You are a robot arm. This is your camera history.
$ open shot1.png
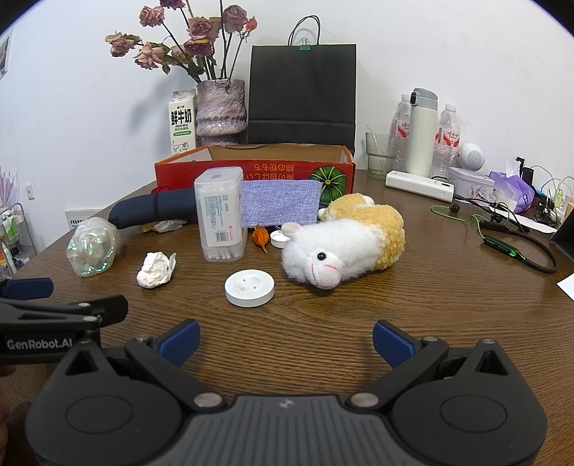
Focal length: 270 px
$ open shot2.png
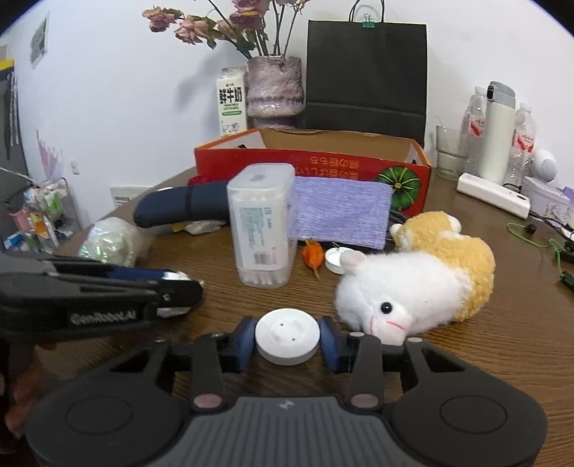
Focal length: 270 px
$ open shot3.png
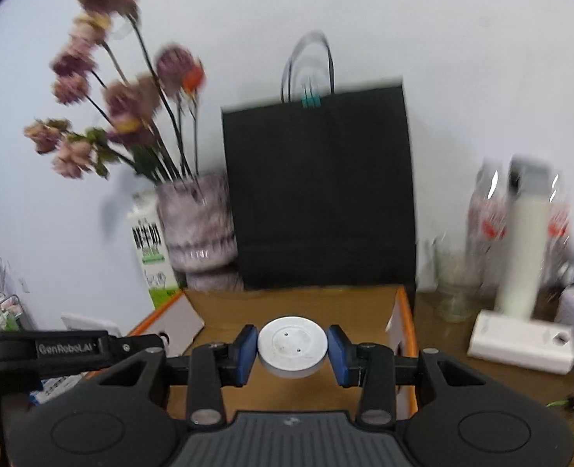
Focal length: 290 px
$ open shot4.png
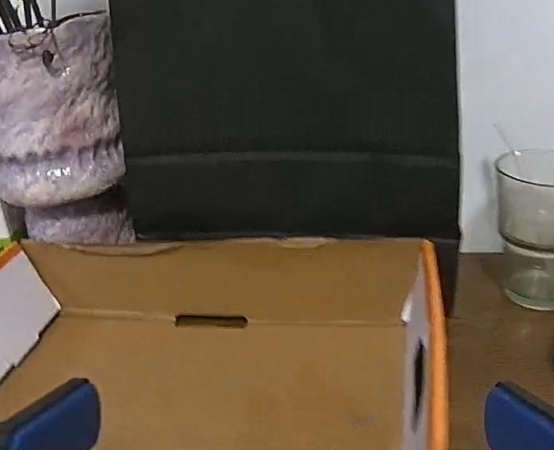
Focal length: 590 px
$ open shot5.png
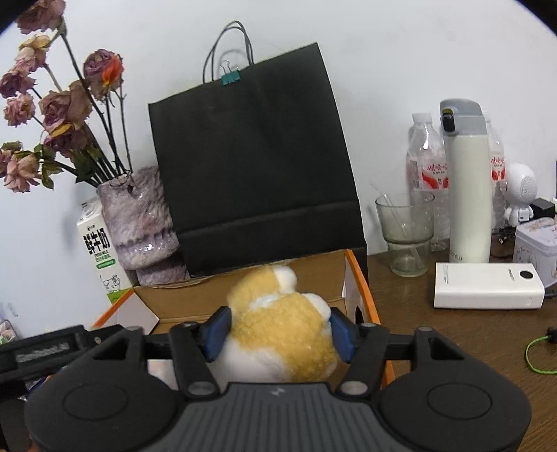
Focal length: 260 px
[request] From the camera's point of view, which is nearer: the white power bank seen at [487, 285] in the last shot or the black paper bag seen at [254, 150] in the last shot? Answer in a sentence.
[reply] The nearer one is the white power bank.
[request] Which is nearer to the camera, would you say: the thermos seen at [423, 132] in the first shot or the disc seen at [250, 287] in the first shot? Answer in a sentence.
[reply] The disc is closer.
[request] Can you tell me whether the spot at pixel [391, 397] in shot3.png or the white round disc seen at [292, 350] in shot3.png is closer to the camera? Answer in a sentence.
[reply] The spot at pixel [391, 397] in shot3.png is closer to the camera.
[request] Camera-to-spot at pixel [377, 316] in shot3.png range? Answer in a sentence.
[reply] I'd estimate 36.3 cm.
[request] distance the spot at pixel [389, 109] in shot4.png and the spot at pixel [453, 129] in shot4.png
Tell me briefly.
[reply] About 4.6 cm, straight-line.
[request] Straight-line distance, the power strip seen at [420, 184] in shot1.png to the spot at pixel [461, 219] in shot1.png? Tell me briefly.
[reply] Roughly 12.7 cm in a straight line.
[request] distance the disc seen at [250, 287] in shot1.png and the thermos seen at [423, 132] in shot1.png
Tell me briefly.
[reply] Approximately 53.1 cm.
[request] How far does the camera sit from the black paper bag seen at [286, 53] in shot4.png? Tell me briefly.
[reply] Around 40.5 cm.
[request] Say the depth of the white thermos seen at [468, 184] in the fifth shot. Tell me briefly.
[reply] Looks like 24.4 cm.
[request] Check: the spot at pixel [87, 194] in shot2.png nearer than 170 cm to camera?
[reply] Yes.
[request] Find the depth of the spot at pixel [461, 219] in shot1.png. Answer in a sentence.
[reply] The camera is 39.3 cm from the spot at pixel [461, 219] in shot1.png.
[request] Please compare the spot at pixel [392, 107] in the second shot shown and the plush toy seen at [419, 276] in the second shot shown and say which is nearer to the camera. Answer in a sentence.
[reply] The plush toy seen at [419, 276] in the second shot shown is closest.
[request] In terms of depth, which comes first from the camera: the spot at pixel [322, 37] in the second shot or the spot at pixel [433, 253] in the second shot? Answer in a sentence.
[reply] The nearer one is the spot at pixel [433, 253] in the second shot.
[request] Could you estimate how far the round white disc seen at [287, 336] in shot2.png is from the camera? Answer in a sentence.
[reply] I'd estimate 16.1 cm.
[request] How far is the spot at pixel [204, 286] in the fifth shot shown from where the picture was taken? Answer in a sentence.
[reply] It's about 34.5 cm away.
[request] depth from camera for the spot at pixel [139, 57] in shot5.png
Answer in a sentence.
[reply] It's 34.5 cm away.
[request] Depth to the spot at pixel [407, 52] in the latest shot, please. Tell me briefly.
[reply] 30.1 cm.
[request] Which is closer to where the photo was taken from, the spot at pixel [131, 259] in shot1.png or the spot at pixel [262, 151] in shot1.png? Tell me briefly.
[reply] The spot at pixel [131, 259] in shot1.png, it seems.
